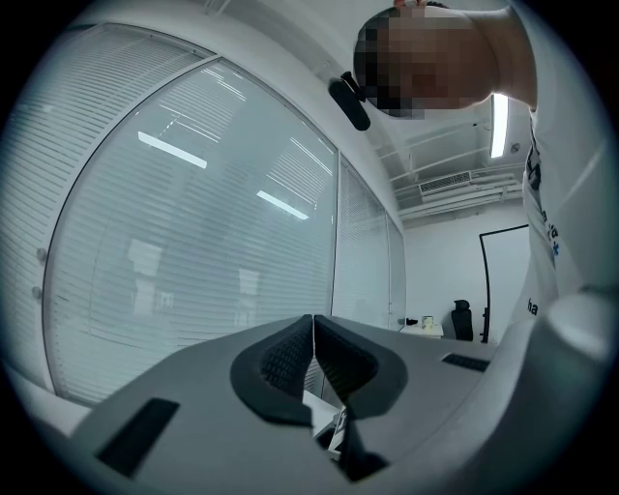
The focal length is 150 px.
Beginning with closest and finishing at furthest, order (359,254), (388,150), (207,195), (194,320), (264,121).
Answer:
1. (194,320)
2. (207,195)
3. (264,121)
4. (359,254)
5. (388,150)

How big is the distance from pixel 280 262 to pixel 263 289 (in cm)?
12.1

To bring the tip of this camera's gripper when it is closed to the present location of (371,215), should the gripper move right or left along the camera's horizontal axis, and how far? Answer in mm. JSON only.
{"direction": "right", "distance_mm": 566}

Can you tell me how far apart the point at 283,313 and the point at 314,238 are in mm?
371

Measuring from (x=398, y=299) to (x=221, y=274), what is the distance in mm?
2005

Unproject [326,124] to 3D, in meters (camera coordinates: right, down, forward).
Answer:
(0.119, -0.966, 0.967)

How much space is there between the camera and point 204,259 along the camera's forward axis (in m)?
0.367

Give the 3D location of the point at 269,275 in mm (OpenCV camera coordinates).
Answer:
(-154, 110, 516)

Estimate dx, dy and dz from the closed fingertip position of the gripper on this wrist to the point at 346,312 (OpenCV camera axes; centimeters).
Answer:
(19.7, 34.2, 68.6)

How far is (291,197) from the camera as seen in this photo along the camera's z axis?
64.1cm

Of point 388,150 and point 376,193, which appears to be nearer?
point 376,193

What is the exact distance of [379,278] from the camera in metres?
1.236

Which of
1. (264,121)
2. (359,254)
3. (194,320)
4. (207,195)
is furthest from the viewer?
(359,254)

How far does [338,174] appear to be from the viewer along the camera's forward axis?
0.961 m

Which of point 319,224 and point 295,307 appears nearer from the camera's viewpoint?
point 295,307

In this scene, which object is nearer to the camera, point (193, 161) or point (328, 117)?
point (193, 161)

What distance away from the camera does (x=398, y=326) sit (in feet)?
5.315

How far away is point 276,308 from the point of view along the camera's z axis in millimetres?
513

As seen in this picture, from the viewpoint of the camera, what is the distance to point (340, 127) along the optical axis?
3.808ft

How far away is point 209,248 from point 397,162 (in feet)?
8.677

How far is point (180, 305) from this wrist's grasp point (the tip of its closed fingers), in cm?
41.9

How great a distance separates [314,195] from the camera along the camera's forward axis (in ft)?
2.487

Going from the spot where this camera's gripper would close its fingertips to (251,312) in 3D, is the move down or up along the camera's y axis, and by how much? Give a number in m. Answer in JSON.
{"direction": "down", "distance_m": 0.175}

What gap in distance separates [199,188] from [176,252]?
20.7cm

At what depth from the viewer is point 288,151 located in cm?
66.6

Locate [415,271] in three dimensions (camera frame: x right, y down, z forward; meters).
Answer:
(1.695, 0.427, 2.077)

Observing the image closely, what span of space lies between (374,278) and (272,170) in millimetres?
1091
